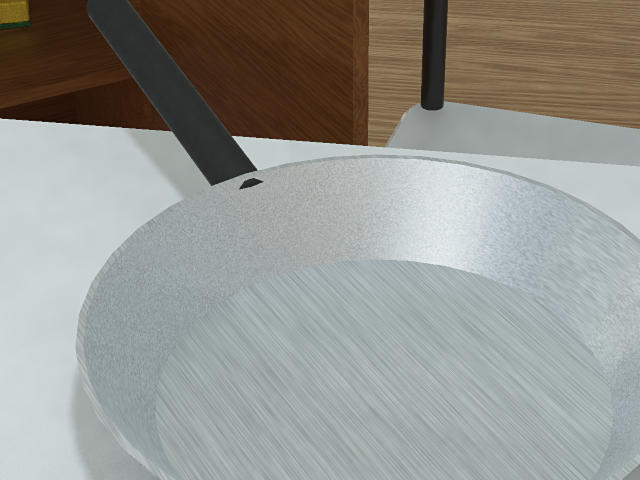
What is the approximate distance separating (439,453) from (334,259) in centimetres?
13.5

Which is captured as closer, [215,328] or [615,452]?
[615,452]

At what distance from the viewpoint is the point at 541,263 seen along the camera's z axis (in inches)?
23.19

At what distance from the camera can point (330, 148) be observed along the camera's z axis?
2.329 ft

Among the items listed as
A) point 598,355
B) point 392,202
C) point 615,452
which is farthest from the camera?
point 392,202

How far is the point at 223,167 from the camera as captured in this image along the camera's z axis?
60.9cm

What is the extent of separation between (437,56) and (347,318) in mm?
1006

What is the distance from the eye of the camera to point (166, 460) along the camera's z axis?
19.89 inches

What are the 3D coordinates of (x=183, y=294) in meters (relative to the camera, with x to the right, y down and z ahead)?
(-0.060, 0.024, 0.578)

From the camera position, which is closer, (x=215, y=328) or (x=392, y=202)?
(x=215, y=328)

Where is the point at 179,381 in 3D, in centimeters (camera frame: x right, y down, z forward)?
(-5.8, 5.9, 54.8)

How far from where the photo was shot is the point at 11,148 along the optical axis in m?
0.71

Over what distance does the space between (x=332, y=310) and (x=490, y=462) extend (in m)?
0.11

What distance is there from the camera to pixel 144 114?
4.801 ft

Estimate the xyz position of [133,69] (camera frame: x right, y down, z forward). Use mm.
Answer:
(-95, -86, 668)

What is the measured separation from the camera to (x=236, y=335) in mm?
572

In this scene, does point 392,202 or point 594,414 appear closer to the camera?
point 594,414

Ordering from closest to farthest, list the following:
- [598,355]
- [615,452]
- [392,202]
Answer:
1. [615,452]
2. [598,355]
3. [392,202]

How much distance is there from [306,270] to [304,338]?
5.0 centimetres

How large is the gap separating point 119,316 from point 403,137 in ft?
3.36

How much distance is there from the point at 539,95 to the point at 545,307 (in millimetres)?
2039

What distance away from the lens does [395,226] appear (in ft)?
2.02

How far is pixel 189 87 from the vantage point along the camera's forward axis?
649mm
